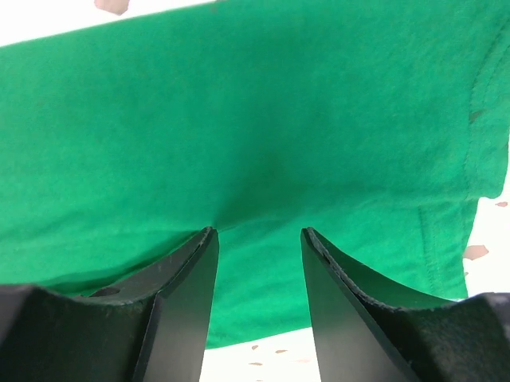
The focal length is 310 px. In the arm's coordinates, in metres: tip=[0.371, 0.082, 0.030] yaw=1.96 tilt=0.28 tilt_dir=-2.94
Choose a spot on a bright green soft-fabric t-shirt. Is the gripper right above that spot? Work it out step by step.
Bright green soft-fabric t-shirt: at (260, 119)
Spot straight below the gripper: (256, 208)
Error right in the picture ≈ 0.002 m
Error up in the picture ≈ 0.050 m
Picture right, in the arm's axes = (cos(yaw), sin(yaw)) = (cos(1.96), sin(1.96)) = (-0.379, 0.925)
Picture up, in the arm's axes = (-sin(yaw), cos(yaw)) = (-0.925, -0.379)
Move = error right × picture right + error up × picture up = 0.002 × (-0.379, 0.925) + 0.050 × (-0.925, -0.379) = (-0.047, -0.017) m
New position = tip + move = (0.371, 0.082) + (-0.047, -0.017) = (0.324, 0.065) m
Length of the move = √((-0.047)² + (-0.017)²) = 0.050 m
Lined up (within 0.02 m)? 0.050 ≥ 0.02, so no
